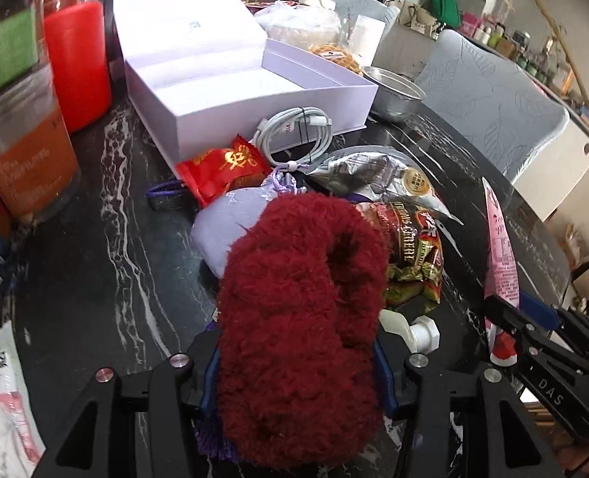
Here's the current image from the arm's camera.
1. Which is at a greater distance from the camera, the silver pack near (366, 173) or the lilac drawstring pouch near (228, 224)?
the silver pack
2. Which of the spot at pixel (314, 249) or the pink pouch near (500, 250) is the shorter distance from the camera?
the spot at pixel (314, 249)
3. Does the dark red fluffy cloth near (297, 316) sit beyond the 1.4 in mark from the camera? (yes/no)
yes
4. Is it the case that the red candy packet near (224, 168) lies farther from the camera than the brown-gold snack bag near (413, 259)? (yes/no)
yes
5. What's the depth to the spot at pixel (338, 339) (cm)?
7.7 cm
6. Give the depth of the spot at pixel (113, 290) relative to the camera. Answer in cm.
12.8 cm
